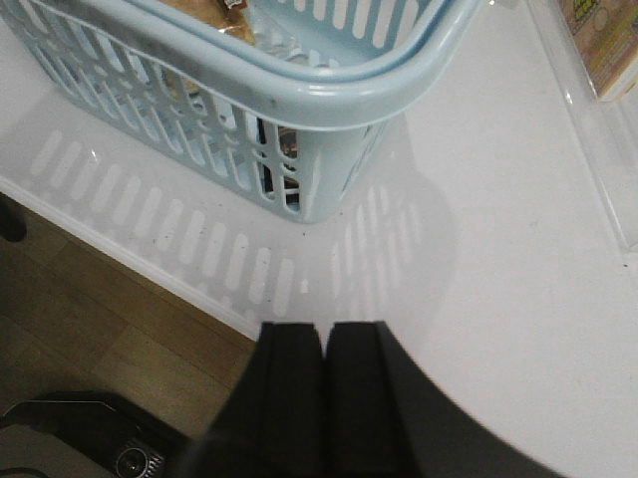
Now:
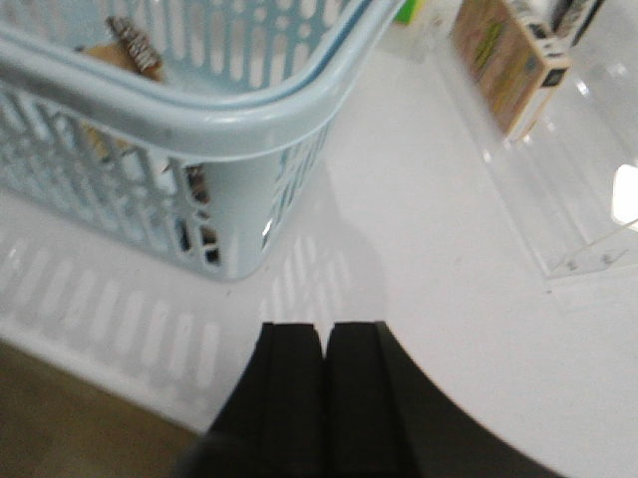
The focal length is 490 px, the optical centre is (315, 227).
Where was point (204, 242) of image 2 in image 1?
[286, 187]
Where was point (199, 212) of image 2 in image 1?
[286, 164]
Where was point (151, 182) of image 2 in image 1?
[243, 133]
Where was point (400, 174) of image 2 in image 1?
[484, 127]
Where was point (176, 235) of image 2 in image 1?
[261, 178]
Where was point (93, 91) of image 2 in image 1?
[206, 56]
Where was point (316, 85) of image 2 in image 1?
[419, 58]
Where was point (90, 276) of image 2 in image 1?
[179, 205]
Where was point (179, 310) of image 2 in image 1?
[258, 245]
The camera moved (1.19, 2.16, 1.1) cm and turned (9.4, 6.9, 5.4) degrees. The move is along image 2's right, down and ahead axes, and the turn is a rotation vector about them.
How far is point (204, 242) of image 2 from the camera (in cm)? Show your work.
In image 1: (286, 187)
Lens distortion: small
With the camera's turn undone = (286, 187) rotated by (-9.4, -6.9, -5.4) degrees = (226, 273)
Parallax in y = 273 − 242 = 31 px
Pixels from centre = 273 − 227 = 46 px
Depth = (focal length × move down − pixels from centre × move ahead) / parallax = (490 × 2.16 − 46 × 1.1) / 31 = (1058.4 − 50.6) / 31 = 1007.8 / 31 = 32.5 cm
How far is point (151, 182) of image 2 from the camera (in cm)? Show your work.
In image 1: (243, 133)
Lens distortion: small
With the camera's turn undone = (243, 133) rotated by (-9.4, -6.9, -5.4) degrees = (178, 223)
Parallax in y = 223 − 182 = 41 px
Pixels from centre = 223 − 227 = -4 px
Depth = (focal length × move down − pixels from centre × move ahead) / parallax = (490 × 2.16 − (-4) × 1.1) / 41 = (1058.4 − (-4.4)) / 41 = 1062.8 / 41 = 25.9 cm
